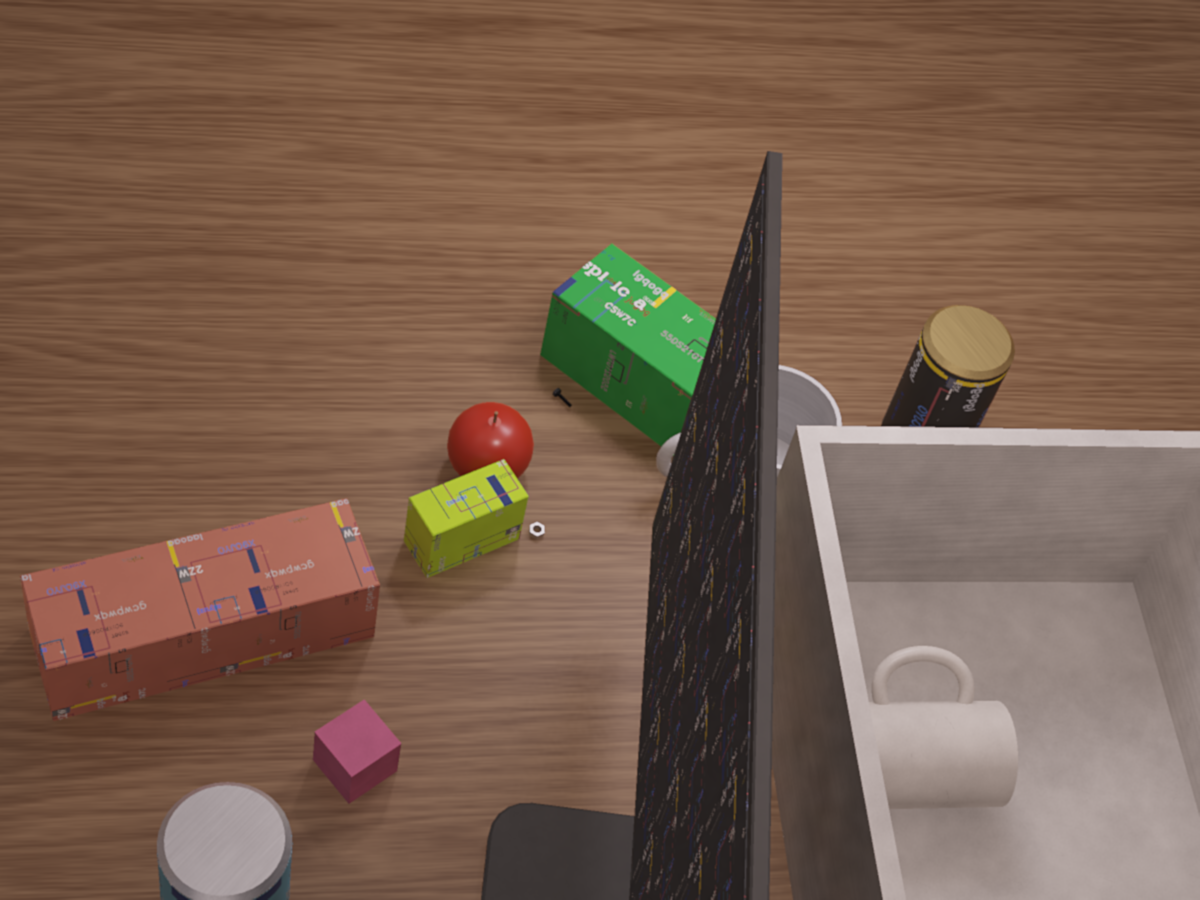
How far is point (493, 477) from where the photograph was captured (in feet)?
4.40

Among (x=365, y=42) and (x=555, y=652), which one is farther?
(x=365, y=42)

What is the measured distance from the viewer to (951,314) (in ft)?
4.58

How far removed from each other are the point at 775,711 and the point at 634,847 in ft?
0.60

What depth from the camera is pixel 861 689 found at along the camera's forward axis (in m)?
1.15

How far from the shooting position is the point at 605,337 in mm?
1409

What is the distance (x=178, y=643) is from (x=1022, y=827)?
55.7cm

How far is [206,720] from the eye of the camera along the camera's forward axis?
1.26m

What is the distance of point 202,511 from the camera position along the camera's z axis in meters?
1.35

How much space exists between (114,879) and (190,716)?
0.384 feet

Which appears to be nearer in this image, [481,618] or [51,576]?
[51,576]

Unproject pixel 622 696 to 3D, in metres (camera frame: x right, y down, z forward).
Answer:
(0.015, 0.164, 1.320)

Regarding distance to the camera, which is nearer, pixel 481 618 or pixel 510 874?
pixel 510 874

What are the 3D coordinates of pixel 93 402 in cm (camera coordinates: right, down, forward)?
(-35.5, -3.3, 139.4)

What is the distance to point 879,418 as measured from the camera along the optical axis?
1491 millimetres

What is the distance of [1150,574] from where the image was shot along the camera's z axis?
1.41 meters

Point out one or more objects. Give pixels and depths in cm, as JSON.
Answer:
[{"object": "cube", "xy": [356, 751], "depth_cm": 122.6}, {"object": "box", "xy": [200, 607], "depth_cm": 123.5}]

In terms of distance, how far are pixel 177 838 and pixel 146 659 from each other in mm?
163
